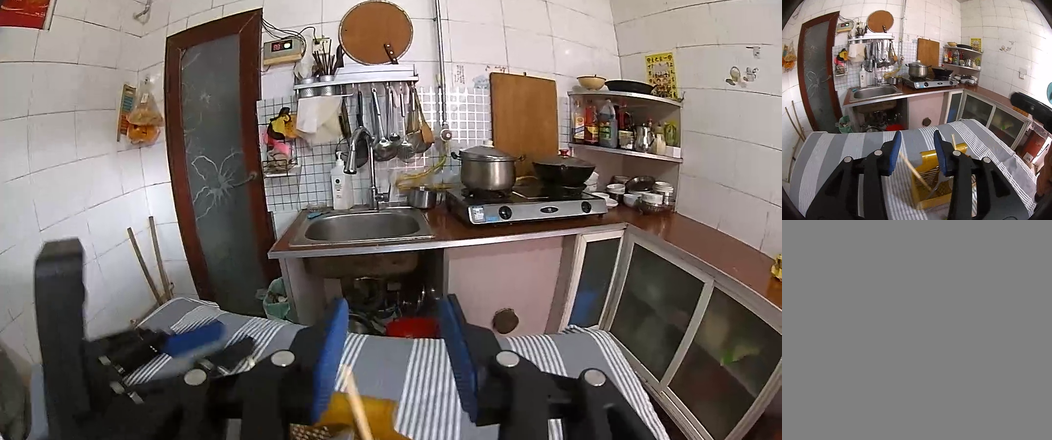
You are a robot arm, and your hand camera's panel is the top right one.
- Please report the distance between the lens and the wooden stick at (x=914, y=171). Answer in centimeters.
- It's roughly 17.5cm from the lens.
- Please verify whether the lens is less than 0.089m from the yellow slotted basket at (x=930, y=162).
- no
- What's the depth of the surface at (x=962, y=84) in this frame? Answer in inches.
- Depth: 63.1in.
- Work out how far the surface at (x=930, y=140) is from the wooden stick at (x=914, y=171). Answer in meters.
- About 0.257m, straight-line.
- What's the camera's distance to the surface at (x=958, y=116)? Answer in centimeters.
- The depth is 156.9cm.
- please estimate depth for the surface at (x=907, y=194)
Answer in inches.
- It's roughly 8.5in from the lens.
